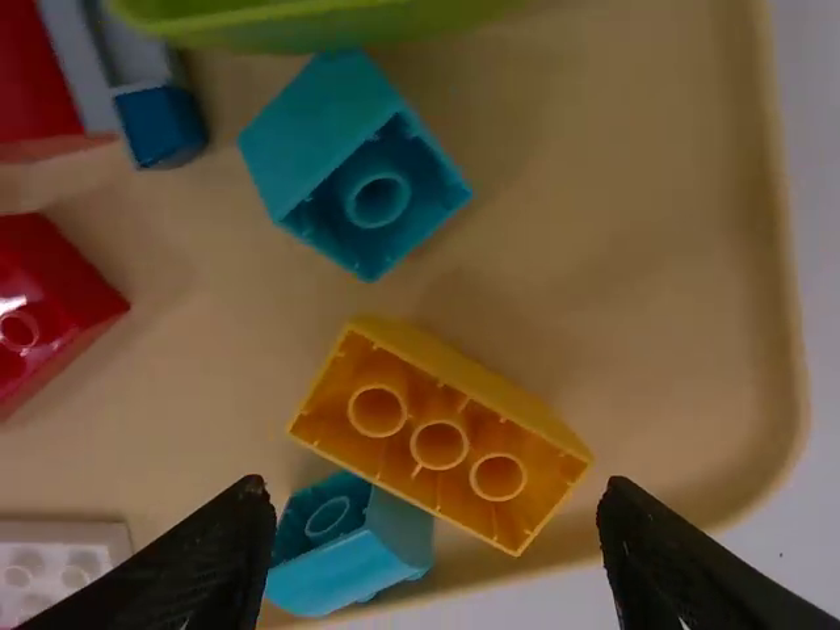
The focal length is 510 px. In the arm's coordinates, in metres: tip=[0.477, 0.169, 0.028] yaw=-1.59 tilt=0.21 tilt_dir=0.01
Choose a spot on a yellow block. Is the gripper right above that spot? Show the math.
Yellow block: at (442, 435)
Going straight down, the gripper lands at: (434, 454)
Error right in the image ≈ 0.002 m
Error up in the image ≈ 0.003 m
Image right, in the arm's axes = (cos(yaw), sin(yaw)) = (cos(-1.59), sin(-1.59)) = (-0.019, -1.000)
Image up, in the arm's axes = (-sin(yaw), cos(yaw)) = (1.000, -0.019)
Move = error right · image right + error up · image up = 0.002 · (-0.019, -1.000) + 0.003 · (1.000, -0.019) = (0.003, -0.002) m
Goal = tip + move = (0.477, 0.169) + (0.003, -0.002) = (0.480, 0.167) m
Length of the move = √(0.003² + (-0.002)²) = 0.004 m
Lined up (within 0.02 m)? 0.004 < 0.02, so yes
